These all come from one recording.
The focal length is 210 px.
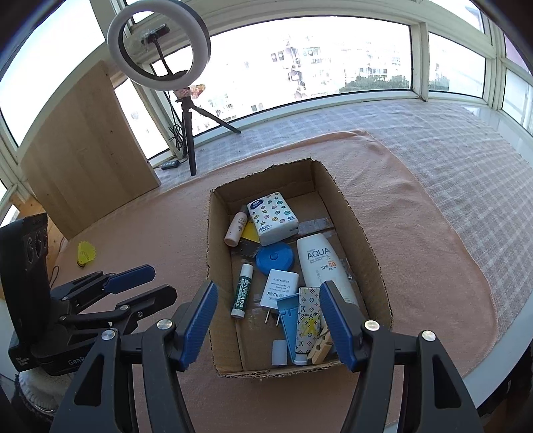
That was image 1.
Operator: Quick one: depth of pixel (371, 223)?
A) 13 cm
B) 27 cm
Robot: B
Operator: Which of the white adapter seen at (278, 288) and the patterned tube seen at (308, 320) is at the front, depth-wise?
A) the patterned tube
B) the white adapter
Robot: A
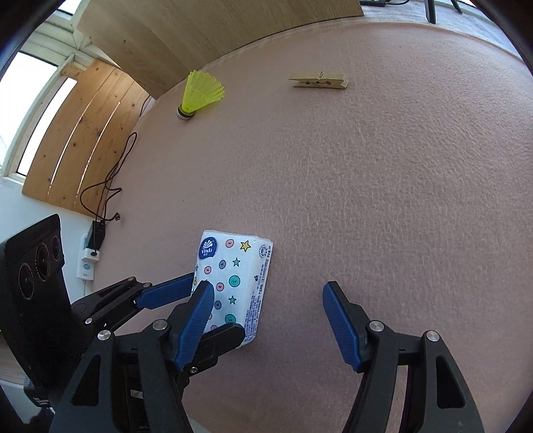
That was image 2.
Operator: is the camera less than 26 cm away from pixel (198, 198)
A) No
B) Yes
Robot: B
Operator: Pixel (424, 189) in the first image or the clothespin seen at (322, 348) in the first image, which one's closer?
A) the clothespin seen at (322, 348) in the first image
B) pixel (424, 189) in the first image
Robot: A
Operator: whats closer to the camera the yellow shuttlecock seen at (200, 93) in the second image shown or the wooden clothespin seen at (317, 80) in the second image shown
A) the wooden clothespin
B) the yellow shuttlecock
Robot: A
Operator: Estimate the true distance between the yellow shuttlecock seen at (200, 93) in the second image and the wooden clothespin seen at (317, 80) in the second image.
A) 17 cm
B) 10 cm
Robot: A
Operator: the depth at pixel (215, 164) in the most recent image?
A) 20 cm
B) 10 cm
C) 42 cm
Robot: A
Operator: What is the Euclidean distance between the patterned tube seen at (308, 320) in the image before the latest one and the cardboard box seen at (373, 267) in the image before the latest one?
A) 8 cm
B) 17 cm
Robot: A
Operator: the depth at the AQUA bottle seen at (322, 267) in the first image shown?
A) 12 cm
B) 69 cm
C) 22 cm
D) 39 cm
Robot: C
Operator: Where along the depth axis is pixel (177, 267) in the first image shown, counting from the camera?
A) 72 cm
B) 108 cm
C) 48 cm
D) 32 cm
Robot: D
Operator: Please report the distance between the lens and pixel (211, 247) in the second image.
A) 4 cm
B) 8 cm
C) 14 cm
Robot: C
